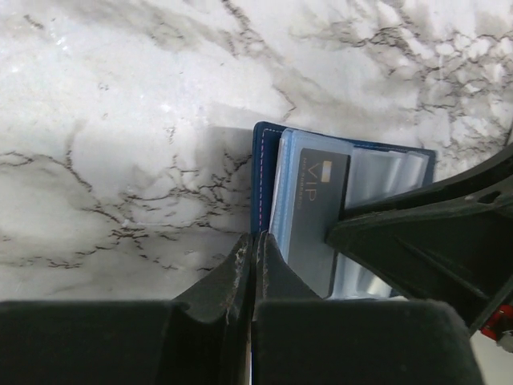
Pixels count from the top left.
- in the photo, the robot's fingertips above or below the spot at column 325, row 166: Below.
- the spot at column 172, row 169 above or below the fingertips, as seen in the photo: Above.
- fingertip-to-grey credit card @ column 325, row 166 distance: 5.6 cm.
